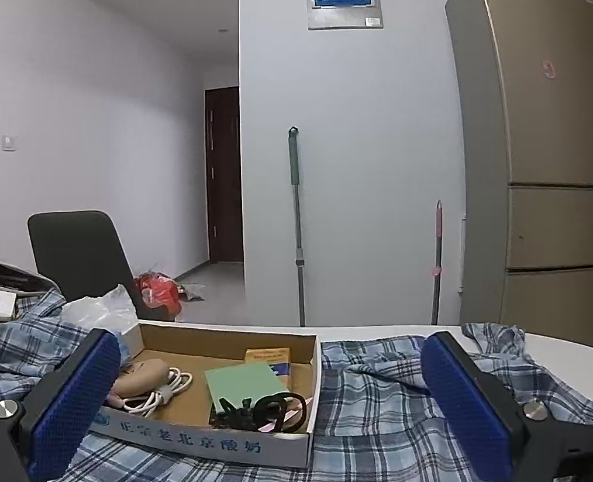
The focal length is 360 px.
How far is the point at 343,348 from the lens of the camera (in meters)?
0.48

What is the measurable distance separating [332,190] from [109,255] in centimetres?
89.4

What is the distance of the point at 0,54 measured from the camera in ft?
4.03

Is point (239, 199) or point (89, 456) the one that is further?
point (239, 199)

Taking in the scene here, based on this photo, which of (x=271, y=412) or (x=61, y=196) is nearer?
(x=271, y=412)

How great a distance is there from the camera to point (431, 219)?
4.641ft

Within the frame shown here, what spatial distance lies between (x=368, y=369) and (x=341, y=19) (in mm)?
1460

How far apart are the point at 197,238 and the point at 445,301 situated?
3.17 meters

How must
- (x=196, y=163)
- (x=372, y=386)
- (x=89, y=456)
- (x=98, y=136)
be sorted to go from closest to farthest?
(x=89, y=456) → (x=372, y=386) → (x=98, y=136) → (x=196, y=163)

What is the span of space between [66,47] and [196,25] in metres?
1.39

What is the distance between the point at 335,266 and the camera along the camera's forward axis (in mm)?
1496

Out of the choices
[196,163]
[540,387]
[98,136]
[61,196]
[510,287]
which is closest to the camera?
[540,387]

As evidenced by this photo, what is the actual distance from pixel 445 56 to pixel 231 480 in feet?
5.26

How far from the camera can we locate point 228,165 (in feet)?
13.78

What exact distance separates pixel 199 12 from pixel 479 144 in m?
2.54

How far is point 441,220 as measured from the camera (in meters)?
1.11

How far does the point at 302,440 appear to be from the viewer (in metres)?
0.24

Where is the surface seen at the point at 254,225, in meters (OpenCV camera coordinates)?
(-0.178, -0.066, 1.526)

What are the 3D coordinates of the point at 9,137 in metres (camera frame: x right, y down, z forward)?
(-1.535, -0.549, 1.416)

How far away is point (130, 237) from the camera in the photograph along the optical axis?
8.942 feet

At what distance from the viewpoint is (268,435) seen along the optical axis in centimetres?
24.3

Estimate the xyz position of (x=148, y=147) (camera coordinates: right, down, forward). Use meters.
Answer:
(-1.314, -0.837, 2.937)

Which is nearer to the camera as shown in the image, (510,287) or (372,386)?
(372,386)
